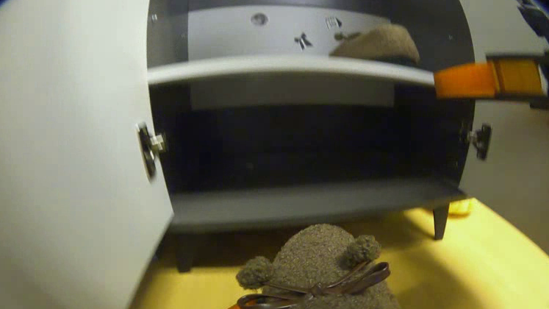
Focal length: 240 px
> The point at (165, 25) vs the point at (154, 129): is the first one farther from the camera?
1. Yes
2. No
1.
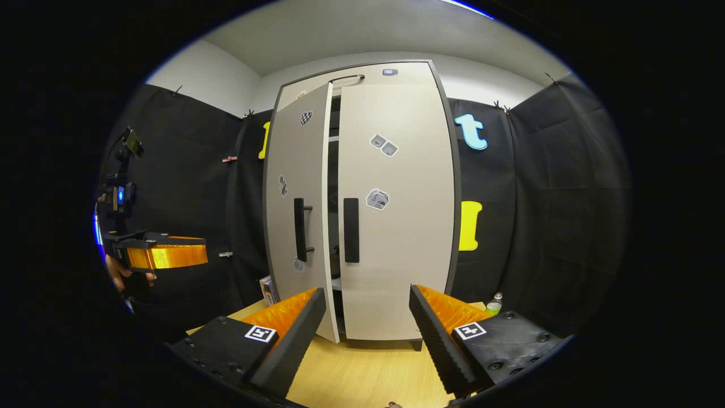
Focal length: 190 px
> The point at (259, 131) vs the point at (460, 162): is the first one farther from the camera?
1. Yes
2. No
1.
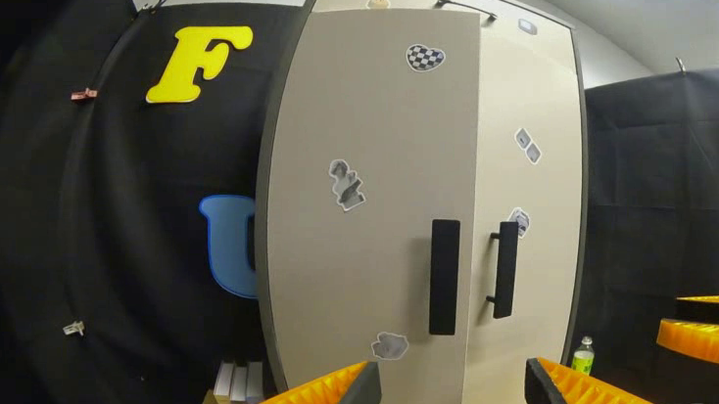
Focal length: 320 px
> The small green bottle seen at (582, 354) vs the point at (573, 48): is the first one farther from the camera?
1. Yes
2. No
1.
